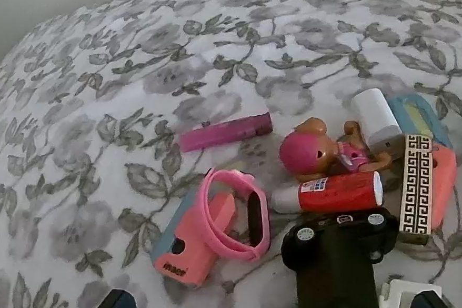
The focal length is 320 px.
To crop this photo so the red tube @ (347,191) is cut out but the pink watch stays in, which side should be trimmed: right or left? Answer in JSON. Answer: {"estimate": "right"}
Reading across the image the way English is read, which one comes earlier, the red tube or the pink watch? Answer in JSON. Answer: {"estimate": "the pink watch"}
